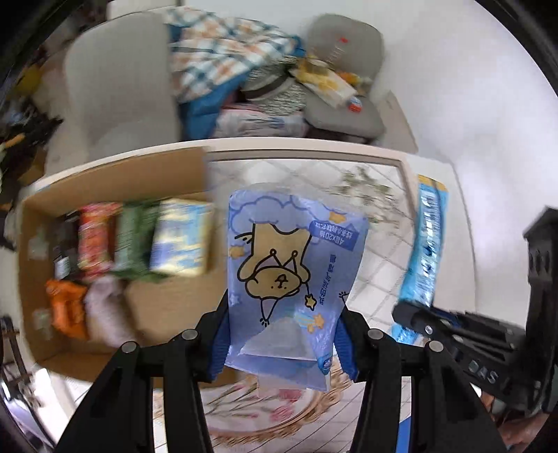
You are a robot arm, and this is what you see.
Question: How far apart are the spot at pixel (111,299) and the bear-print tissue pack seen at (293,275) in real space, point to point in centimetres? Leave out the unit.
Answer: 28

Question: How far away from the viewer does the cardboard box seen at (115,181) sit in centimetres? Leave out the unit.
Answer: 22

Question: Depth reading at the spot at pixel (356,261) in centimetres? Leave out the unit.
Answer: 8

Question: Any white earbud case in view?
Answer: no

